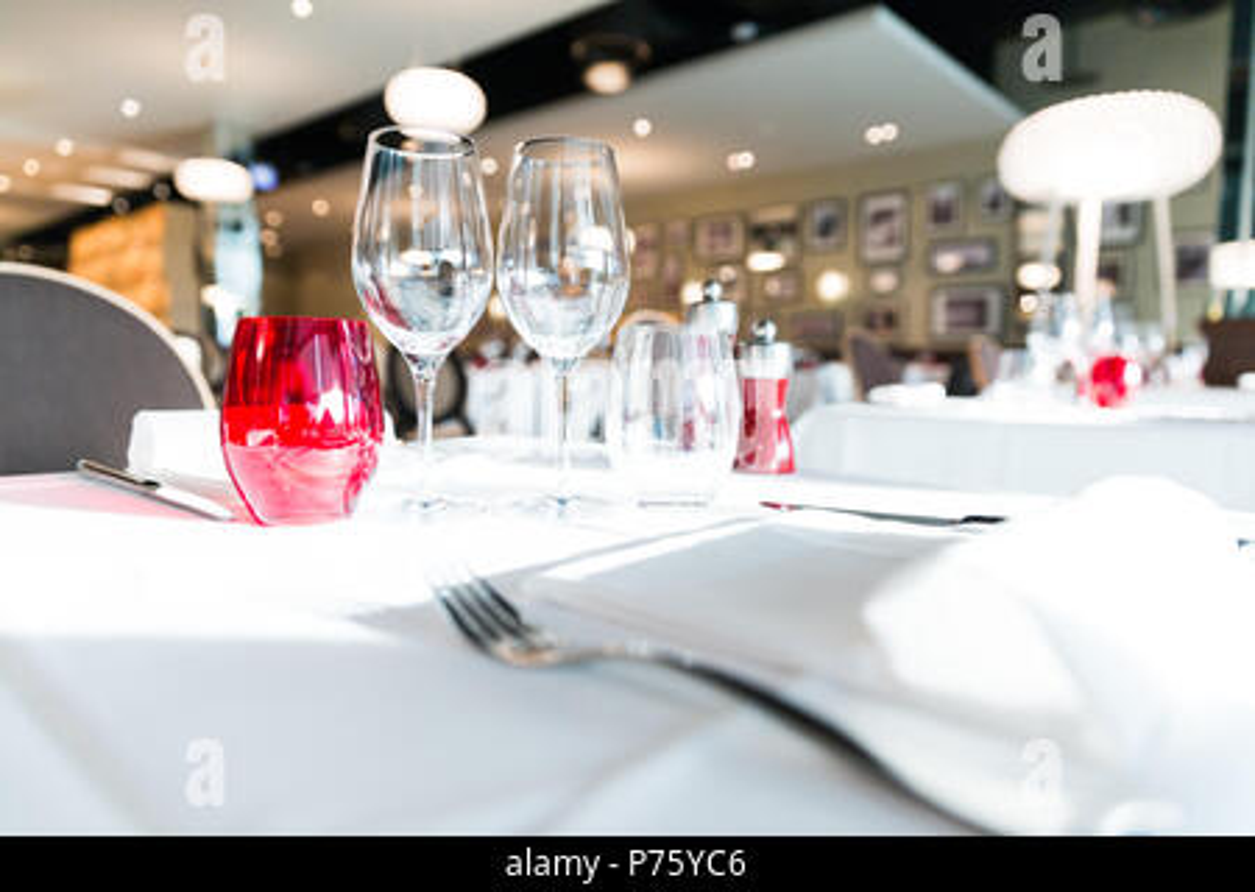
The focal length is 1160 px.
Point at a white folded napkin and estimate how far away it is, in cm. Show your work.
Position in the image: (177, 444)
Edges: (132, 439), (221, 450)
Apparent span = √((221 - 132)² + (450 - 439)²) = 90 px
Actual span ≈ 5.1 cm
Distance from the camera = focal length × actual span / apparent span = 1160 × 5.1 / 90 = 65.7 cm
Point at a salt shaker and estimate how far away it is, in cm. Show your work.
Position in the image: (765, 402)
Edges: (765, 319), (765, 472)
Apparent span = 472 - 319 = 153 px
Actual span ≈ 9.9 cm
Distance from the camera = focal length × actual span / apparent span = 1160 × 9.9 / 153 = 75.1 cm
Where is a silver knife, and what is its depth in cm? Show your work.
Position in the image: (154, 489)
Edges: (76, 464), (232, 517)
Apparent span = √((232 - 76)² + (517 - 464)²) = 165 px
Actual span ≈ 8.3 cm
Distance from the camera = focal length × actual span / apparent span = 1160 × 8.3 / 165 = 58.4 cm
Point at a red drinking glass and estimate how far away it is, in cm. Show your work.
Position in the image: (302, 416)
Edges: (299, 522), (302, 319)
Apparent span = √((302 - 299)² + (522 - 319)²) = 203 px
Actual span ≈ 9.1 cm
Distance from the camera = focal length × actual span / apparent span = 1160 × 9.1 / 203 = 52.0 cm
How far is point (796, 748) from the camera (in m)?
0.316
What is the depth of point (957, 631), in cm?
31.5
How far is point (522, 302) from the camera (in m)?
0.577
